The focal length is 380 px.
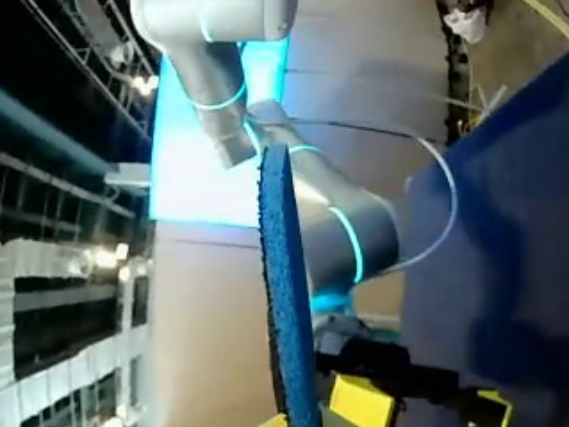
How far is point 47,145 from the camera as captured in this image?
4.75m

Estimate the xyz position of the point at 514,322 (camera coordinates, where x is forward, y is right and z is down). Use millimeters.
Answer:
(467, 341, 153)

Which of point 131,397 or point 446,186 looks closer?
point 446,186

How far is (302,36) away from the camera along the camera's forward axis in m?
2.32

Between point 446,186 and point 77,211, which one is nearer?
point 446,186

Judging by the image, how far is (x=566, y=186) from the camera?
1.286 feet

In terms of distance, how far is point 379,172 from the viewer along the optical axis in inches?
89.68

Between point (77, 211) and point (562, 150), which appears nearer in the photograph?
point (562, 150)

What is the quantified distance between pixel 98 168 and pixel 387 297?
5.48 m

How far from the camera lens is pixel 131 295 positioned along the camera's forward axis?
662.5 centimetres

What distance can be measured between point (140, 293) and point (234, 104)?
22.654 ft

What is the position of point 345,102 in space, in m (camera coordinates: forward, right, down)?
(2.277, 0.367, -0.699)

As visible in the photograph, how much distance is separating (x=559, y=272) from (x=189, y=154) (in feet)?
5.81

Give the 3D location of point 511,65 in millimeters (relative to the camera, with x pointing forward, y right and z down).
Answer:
(1662, 1186, -846)

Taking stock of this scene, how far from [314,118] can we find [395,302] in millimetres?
1258

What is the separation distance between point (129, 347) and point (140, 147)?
3.86 meters

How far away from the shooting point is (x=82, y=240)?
577.1 centimetres

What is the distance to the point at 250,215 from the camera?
197.9 cm

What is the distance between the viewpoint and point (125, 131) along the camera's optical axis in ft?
21.83

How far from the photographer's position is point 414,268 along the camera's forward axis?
0.93 metres

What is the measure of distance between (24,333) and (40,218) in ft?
5.58

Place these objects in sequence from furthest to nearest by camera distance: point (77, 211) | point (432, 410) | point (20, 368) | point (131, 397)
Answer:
point (131, 397) > point (77, 211) > point (20, 368) > point (432, 410)

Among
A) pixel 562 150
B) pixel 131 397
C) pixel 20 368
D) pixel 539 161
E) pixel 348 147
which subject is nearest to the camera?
pixel 562 150
